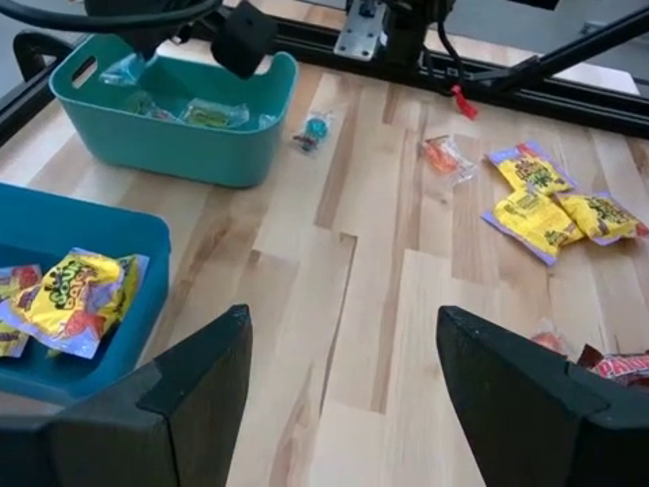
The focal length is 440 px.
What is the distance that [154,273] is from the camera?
0.290 m

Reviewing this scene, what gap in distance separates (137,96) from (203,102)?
7.2 cm

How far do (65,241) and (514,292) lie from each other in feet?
1.225

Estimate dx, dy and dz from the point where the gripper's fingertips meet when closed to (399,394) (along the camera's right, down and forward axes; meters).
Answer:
(0.048, 0.088, 0.205)

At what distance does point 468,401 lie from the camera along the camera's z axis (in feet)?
0.298

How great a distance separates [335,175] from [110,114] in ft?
0.708

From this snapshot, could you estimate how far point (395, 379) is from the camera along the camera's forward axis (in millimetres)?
322

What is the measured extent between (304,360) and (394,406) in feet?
0.232

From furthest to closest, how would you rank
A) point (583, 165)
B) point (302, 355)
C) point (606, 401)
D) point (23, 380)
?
point (583, 165) > point (302, 355) > point (23, 380) > point (606, 401)

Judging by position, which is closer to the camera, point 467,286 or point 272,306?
point 272,306

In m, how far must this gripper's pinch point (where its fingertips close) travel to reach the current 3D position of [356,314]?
0.245

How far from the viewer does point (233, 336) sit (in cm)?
8.6

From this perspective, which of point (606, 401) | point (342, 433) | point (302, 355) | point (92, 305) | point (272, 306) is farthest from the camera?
point (272, 306)

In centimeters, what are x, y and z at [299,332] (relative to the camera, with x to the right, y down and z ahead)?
(-2.0, 6.8, 33.4)

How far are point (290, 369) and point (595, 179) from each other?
1.372 feet

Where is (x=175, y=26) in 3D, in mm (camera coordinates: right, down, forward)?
(-100, -145, 289)

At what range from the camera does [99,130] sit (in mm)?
371

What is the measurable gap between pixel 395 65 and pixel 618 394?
56.8 centimetres

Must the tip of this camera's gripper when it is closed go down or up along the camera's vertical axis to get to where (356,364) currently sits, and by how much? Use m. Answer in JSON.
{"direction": "down", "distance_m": 0.069}

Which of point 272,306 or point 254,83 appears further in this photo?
point 254,83

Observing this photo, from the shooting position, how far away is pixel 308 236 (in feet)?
1.298

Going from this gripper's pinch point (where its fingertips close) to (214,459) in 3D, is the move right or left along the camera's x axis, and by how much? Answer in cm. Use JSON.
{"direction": "left", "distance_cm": 2.5}

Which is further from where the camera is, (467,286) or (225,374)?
(467,286)

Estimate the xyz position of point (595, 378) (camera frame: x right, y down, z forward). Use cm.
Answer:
(4.3, 2.1, 7.0)

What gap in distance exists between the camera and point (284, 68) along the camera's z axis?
435 mm

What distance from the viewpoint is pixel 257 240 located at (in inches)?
15.12

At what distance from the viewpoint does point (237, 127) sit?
46.4 cm
